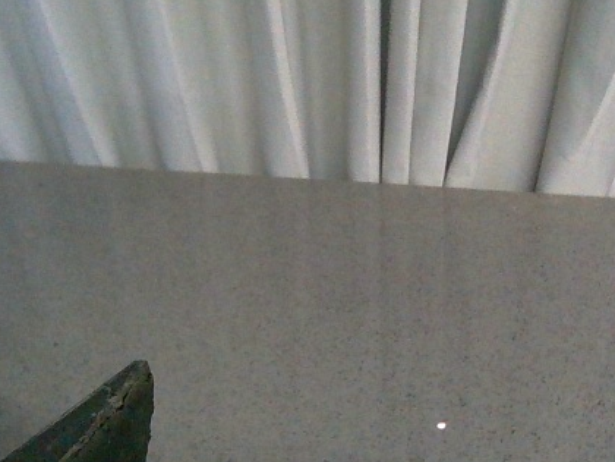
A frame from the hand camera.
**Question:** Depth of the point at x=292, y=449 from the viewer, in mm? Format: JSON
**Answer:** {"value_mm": 365}

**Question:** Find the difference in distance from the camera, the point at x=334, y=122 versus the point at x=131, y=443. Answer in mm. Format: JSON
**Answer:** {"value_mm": 601}

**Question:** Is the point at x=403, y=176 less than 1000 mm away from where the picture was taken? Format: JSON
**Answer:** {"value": true}

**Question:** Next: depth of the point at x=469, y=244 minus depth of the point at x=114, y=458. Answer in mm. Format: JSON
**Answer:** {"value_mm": 475}

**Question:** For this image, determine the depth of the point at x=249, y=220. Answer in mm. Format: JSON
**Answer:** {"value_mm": 634}

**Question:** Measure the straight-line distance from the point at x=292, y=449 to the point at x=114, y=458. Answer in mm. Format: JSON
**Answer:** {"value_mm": 300}

